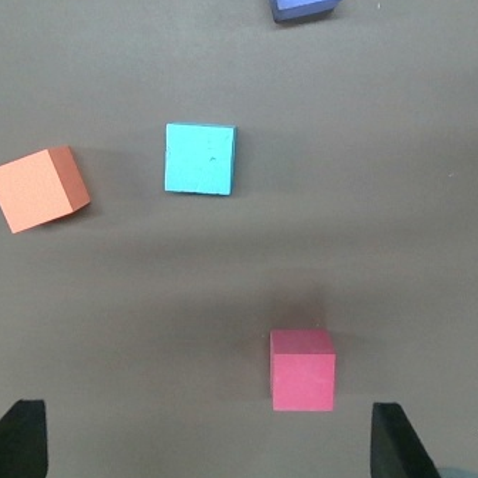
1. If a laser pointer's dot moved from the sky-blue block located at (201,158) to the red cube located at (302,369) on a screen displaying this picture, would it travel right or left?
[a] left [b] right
[b]
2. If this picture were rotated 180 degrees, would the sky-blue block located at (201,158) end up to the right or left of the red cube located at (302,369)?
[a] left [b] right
[b]
